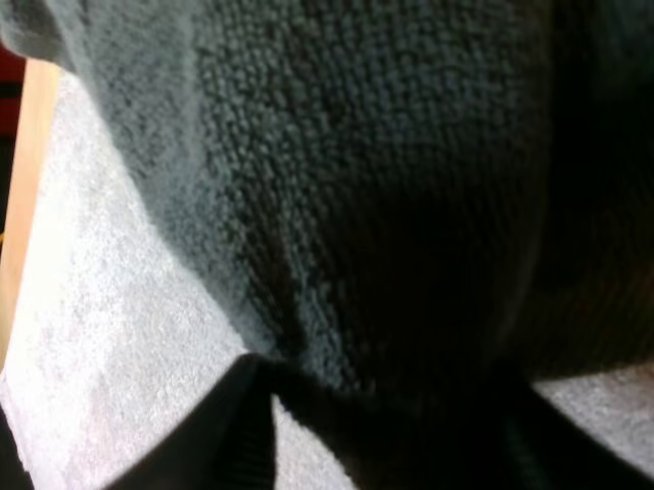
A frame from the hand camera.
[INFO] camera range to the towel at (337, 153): 11.0 cm
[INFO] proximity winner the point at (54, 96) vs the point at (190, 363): The point at (190, 363)
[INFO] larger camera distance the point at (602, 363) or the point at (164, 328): The point at (164, 328)
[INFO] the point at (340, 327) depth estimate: 11.2 cm
